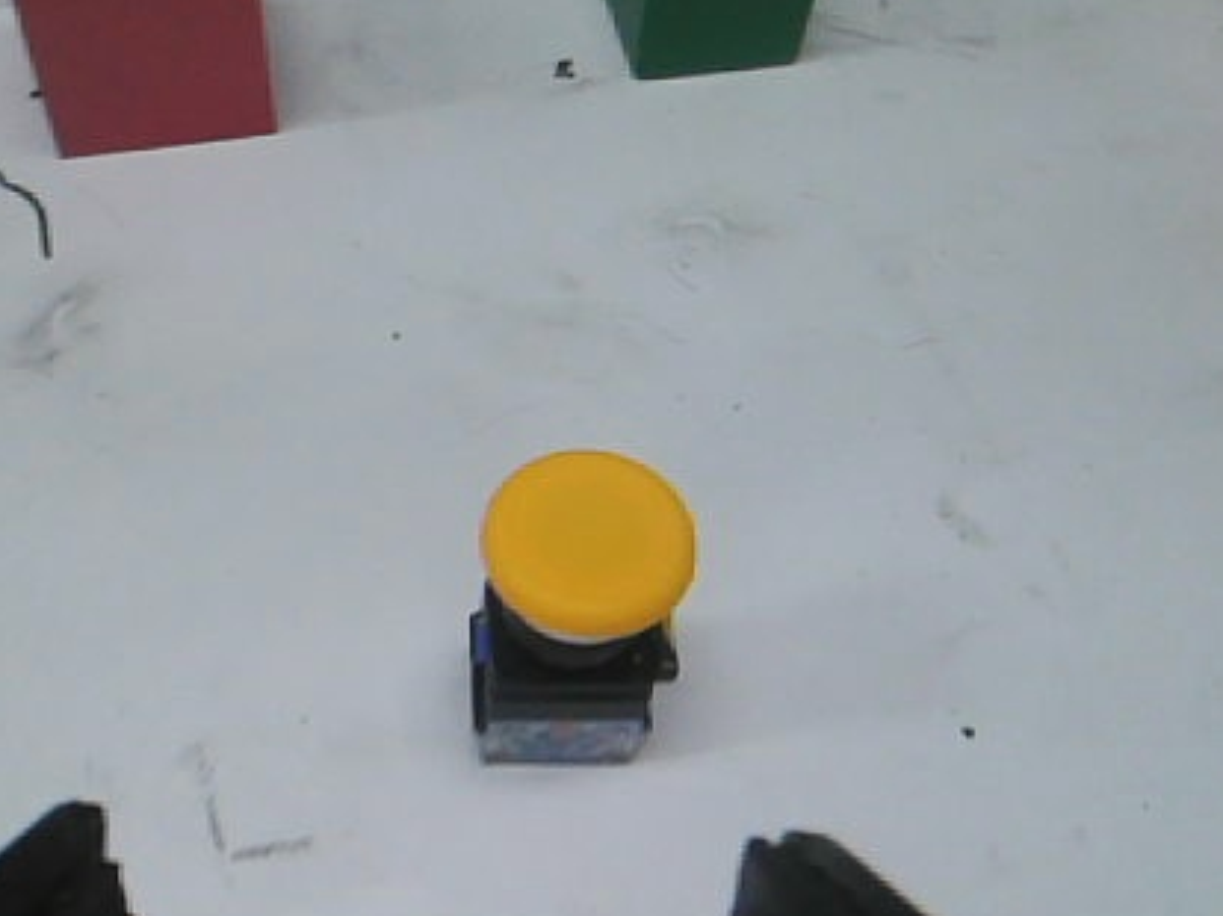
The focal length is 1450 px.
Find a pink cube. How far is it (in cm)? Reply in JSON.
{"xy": [143, 33], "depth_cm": 36.3}
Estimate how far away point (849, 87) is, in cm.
41.5
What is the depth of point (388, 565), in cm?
33.6
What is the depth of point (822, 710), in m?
0.32
